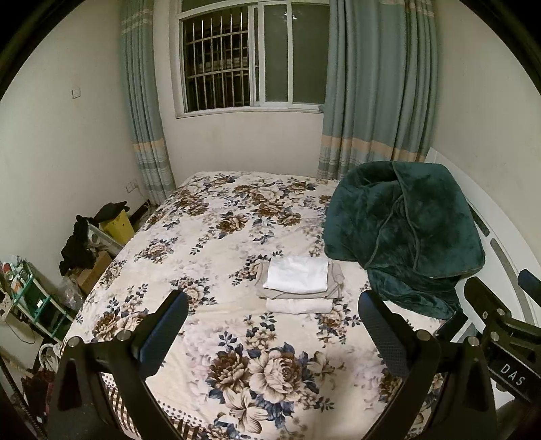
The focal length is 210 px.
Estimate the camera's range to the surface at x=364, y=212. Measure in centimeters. 89.4 centimeters
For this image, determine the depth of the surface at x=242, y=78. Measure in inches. 54.2 inches
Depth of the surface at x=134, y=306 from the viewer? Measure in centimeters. 64.7 centimeters
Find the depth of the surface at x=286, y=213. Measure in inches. 43.6 inches
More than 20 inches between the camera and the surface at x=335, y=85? yes
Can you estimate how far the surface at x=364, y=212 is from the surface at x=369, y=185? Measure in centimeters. 17.2 centimeters
